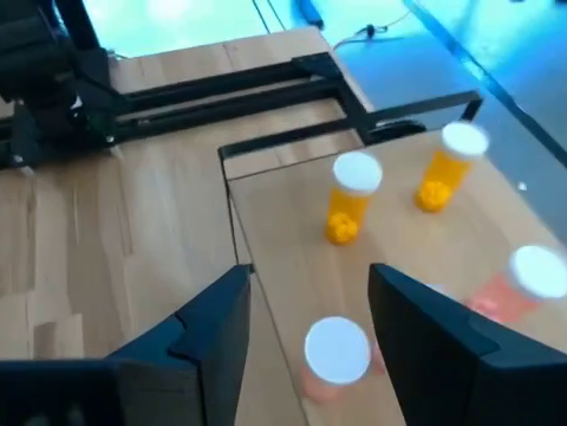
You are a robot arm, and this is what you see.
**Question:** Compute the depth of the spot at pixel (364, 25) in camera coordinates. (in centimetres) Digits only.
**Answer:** 222.9

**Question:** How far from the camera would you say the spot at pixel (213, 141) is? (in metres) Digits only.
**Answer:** 0.500

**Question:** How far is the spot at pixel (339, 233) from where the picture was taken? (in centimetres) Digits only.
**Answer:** 24.1

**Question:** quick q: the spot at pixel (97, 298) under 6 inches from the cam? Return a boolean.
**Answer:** false

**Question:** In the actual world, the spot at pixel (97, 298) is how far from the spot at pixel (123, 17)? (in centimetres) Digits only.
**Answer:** 230.8

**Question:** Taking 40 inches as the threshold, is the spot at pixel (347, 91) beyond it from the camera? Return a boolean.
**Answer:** false

